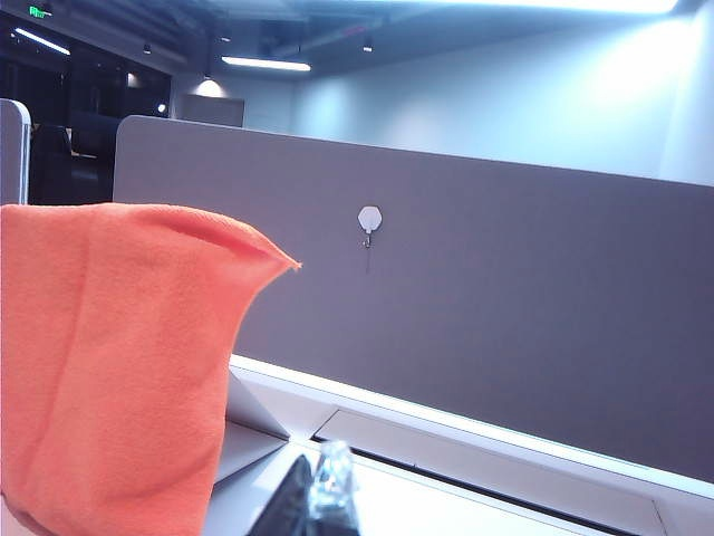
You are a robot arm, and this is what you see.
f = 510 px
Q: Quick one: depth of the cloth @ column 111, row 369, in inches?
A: 13.9in.
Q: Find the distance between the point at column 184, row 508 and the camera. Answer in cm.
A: 34.4cm.
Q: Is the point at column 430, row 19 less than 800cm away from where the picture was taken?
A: Yes.
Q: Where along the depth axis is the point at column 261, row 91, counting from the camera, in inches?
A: 161.7in.
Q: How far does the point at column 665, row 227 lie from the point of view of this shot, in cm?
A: 54.6cm.
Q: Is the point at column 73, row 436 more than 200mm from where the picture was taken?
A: Yes.
